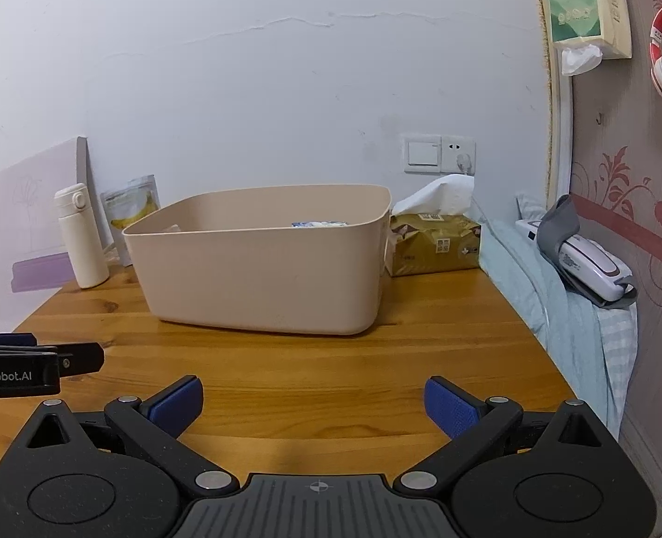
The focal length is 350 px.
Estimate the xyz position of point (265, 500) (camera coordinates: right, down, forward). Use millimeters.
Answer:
(-11, 39, 49)

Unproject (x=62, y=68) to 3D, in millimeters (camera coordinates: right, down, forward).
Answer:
(-712, -569, 607)

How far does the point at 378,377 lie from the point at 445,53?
721 mm

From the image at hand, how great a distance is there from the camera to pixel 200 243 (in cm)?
30.5

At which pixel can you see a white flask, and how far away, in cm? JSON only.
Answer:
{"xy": [79, 236], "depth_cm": 47.1}

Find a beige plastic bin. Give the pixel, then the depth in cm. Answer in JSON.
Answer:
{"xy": [256, 274], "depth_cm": 31.2}

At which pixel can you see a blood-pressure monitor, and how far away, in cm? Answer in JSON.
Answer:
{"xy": [582, 260], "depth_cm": 46.8}

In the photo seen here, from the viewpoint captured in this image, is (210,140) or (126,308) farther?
(210,140)

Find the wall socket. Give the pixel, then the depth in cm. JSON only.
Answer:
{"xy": [457, 152], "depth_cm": 73.9}

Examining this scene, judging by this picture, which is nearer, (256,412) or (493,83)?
(256,412)

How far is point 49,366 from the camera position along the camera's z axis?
4.89 inches

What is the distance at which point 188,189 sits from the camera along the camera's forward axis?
77.6 centimetres

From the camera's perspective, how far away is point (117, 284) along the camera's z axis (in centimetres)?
51.1

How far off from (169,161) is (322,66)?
41.7 centimetres

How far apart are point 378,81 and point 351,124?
0.390 feet

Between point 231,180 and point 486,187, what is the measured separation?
1.995 feet

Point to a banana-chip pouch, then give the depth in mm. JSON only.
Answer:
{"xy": [128, 211], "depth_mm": 570}

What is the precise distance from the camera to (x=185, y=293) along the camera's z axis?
0.344 meters

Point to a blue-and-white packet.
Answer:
(321, 224)

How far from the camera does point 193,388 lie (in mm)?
114

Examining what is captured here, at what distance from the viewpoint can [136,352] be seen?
333 mm

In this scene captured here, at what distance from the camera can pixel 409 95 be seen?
27.27 inches
